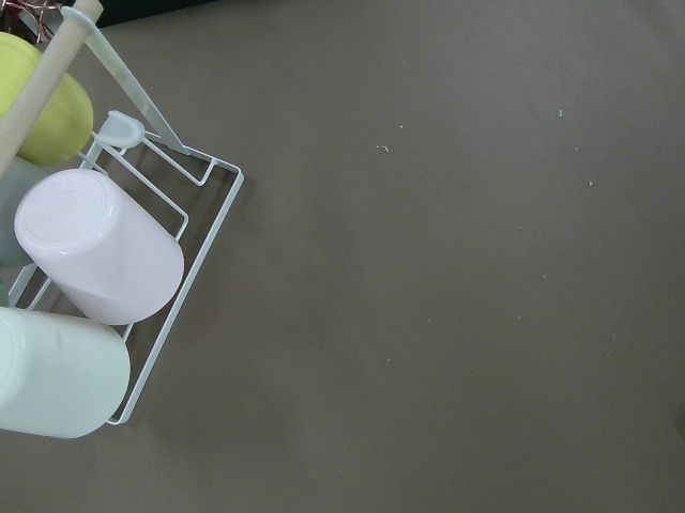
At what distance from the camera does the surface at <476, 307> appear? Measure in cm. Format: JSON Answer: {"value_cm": 41.5}
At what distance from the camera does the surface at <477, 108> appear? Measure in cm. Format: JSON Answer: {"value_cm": 45.9}
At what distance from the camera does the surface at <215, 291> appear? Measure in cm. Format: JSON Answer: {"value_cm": 41.7}
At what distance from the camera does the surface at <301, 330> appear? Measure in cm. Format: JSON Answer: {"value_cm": 40.9}
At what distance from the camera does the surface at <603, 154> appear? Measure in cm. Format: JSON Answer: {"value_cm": 44.9}
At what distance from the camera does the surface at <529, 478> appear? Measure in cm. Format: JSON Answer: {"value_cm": 38.4}
